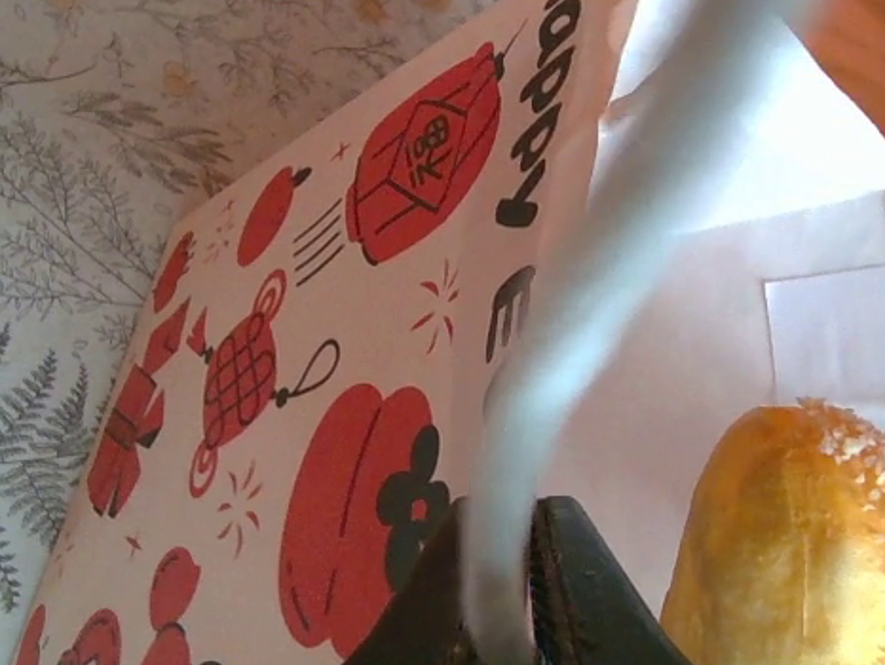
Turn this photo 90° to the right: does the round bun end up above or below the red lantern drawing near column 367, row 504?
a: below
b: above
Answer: a: below
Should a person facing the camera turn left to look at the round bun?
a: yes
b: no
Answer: a: yes
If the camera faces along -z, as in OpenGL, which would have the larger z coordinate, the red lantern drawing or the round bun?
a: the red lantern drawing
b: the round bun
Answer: b: the round bun
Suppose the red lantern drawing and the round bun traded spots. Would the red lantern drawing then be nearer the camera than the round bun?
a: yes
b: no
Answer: a: yes
